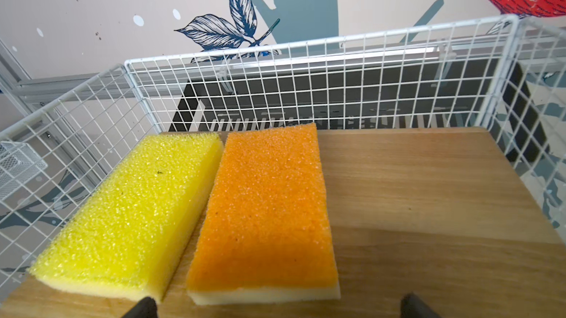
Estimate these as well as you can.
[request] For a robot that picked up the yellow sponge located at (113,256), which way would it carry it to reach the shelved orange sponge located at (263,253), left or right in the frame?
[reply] Right
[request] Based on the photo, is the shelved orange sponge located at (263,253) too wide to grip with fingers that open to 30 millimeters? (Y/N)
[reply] Y
